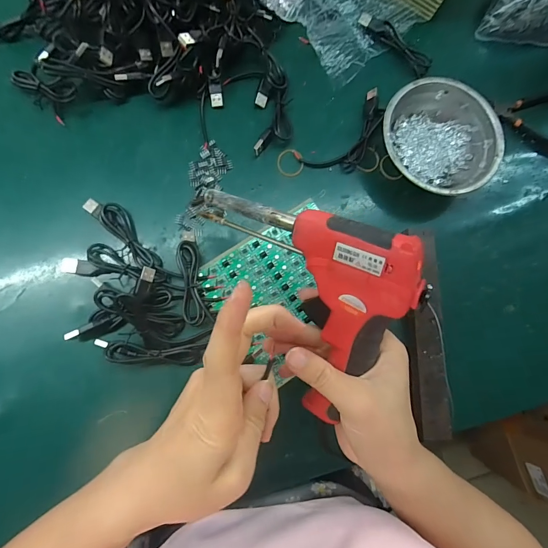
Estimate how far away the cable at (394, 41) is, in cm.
38.5
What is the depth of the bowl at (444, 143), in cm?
36.4
